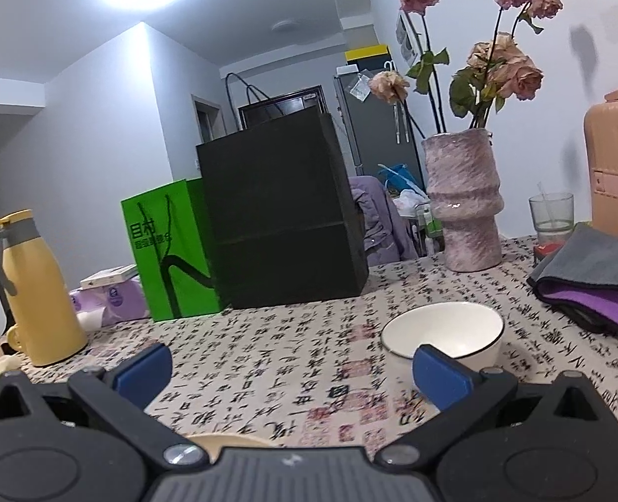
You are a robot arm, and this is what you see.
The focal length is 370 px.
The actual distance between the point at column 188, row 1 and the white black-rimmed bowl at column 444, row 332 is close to 3.4m.
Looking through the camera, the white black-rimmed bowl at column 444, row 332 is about 0.4m away.
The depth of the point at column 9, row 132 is 3.0m.
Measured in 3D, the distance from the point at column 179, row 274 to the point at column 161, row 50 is 3.2m.
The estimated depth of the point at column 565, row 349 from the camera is 0.3m.
